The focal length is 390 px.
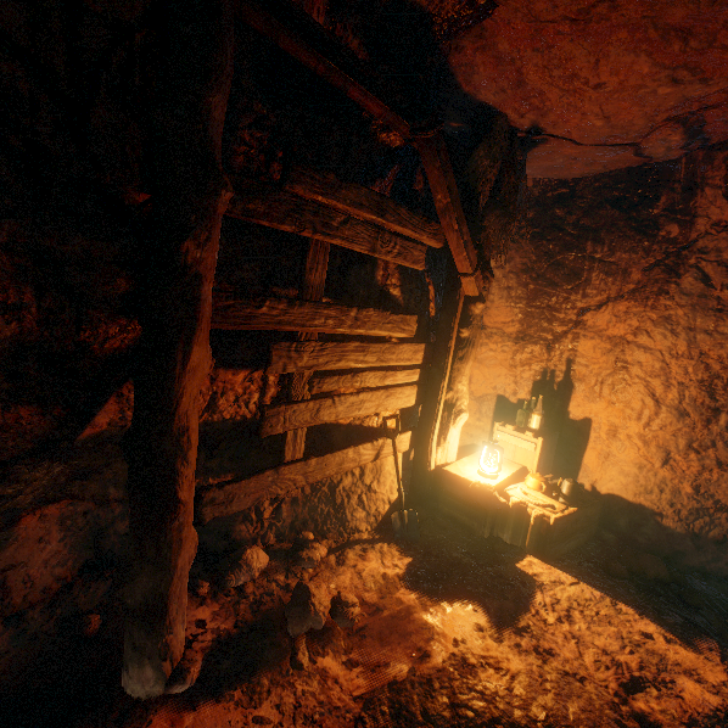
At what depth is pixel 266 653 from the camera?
2.75 metres

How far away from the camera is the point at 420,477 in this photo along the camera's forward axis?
4.66 metres

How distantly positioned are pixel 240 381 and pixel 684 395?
490cm

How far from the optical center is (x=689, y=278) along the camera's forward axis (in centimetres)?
436

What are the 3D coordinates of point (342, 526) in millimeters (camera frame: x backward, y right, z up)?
(-4033, -213, -1656)

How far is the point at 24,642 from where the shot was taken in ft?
8.53

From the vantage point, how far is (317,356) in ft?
10.4

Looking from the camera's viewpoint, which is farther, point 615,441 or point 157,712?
point 615,441

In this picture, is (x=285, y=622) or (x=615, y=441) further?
(x=615, y=441)

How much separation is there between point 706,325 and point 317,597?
4.89m

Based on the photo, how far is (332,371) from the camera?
3.99 m

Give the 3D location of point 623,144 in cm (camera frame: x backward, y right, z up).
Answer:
(-411, 283, 239)

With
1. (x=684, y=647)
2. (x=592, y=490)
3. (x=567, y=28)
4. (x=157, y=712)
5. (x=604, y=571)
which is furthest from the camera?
(x=592, y=490)

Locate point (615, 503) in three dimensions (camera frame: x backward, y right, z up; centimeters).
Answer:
(-474, 308, -170)

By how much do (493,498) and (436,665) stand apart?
1751mm

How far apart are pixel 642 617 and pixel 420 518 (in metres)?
2.08

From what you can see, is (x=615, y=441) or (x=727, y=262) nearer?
(x=727, y=262)

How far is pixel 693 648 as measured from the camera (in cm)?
303

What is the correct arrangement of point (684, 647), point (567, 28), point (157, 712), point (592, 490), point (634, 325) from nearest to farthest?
point (157, 712) → point (567, 28) → point (684, 647) → point (634, 325) → point (592, 490)

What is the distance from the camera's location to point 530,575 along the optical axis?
3.72 meters

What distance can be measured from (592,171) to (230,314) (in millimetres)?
5121

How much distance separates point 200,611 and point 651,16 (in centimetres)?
524

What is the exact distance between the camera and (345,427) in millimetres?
4157
